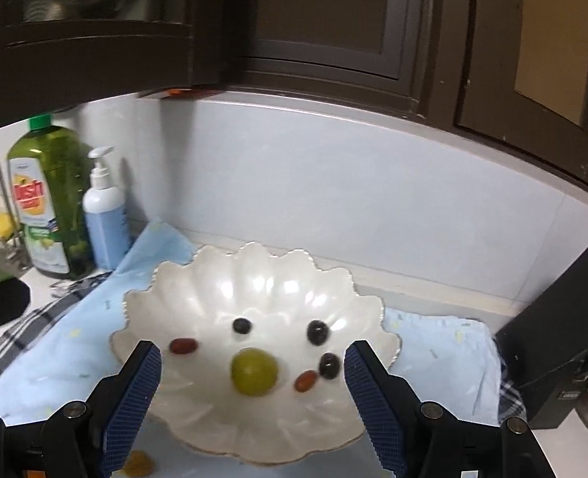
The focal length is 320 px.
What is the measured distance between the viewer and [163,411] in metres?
0.23

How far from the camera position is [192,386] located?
0.958 feet

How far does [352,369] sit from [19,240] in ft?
1.85

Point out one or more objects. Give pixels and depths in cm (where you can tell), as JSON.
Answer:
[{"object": "black knife block", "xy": [573, 341]}, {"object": "green dish soap bottle", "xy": [48, 205], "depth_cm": 32.9}, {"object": "pump bottle", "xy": [103, 209], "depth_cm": 37.0}, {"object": "white scalloped bowl", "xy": [248, 278], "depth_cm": 41.2}, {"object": "green fruit", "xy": [253, 371], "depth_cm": 27.7}]

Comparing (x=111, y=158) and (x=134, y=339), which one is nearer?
(x=134, y=339)

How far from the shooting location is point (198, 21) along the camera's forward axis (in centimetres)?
29.7

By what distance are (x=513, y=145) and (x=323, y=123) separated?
11.27 inches

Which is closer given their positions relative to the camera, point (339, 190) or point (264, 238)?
point (339, 190)

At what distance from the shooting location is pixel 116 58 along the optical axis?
0.22 m

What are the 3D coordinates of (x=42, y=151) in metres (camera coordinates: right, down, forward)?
(-0.305, -0.115, 0.299)

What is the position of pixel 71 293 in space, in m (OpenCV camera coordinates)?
(-0.297, 0.072, 0.356)

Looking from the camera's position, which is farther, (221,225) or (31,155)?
(221,225)

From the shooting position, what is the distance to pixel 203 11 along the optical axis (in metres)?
0.30

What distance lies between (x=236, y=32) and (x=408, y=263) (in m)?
0.43

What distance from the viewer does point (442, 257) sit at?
408 millimetres

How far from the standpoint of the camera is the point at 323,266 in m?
0.44

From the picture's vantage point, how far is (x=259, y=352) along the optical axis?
29.0 centimetres

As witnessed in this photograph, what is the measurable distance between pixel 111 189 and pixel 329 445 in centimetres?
39.1
